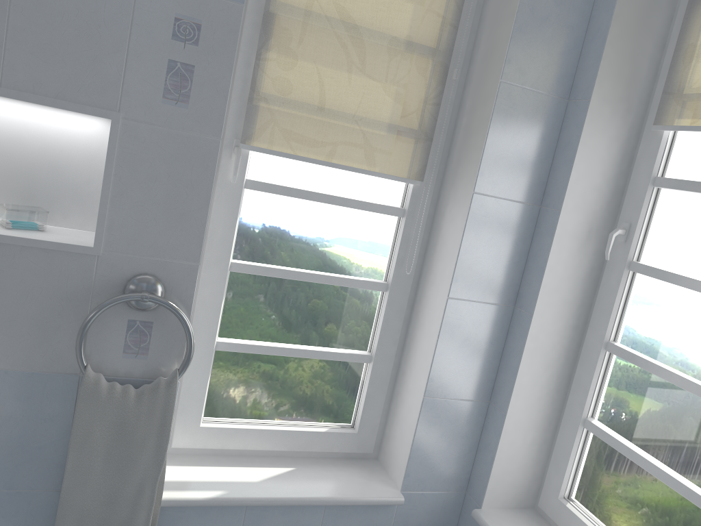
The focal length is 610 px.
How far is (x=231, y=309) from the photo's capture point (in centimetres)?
188

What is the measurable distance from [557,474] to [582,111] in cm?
114

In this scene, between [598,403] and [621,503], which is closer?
[621,503]

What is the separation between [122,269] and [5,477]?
62 cm

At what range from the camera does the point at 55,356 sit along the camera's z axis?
1.55m

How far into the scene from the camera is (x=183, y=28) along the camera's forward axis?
1.47m

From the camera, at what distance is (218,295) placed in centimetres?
184

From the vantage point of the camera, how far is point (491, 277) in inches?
75.7

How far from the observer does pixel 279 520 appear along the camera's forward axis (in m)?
1.87

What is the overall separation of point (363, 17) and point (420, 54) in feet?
0.69

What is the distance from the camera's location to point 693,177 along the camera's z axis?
1.66 meters

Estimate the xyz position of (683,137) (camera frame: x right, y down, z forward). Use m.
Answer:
(0.94, -0.35, 1.71)

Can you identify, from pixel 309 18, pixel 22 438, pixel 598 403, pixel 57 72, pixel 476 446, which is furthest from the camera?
pixel 476 446

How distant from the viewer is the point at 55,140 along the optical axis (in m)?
1.61

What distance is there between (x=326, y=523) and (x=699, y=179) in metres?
1.49

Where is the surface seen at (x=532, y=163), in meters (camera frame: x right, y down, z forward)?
(0.56, -0.31, 1.88)

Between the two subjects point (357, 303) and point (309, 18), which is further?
point (357, 303)

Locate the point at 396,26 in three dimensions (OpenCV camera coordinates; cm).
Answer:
(14, -71, 182)

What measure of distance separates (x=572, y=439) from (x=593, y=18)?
1292mm

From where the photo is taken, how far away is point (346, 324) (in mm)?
2020

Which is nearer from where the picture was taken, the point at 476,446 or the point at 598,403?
the point at 598,403

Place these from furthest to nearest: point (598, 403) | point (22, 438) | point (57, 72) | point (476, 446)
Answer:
point (476, 446), point (598, 403), point (22, 438), point (57, 72)

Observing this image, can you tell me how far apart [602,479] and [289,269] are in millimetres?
1137
